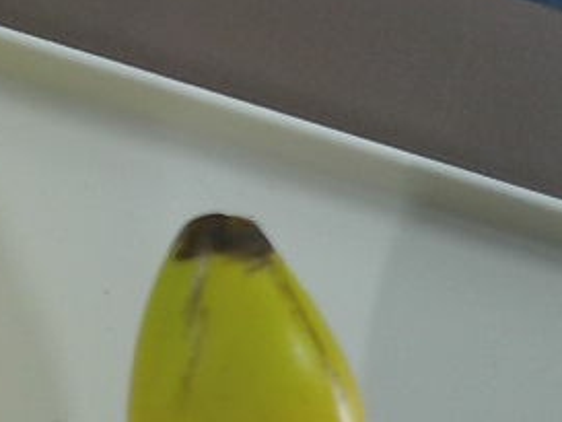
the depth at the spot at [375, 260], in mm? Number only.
215

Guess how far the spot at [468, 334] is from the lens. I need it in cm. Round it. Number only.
22

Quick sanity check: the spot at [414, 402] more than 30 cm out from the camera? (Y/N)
N

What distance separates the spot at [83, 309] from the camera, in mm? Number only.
203

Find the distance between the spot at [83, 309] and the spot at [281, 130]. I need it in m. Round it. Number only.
0.06

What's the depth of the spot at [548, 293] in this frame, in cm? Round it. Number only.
22

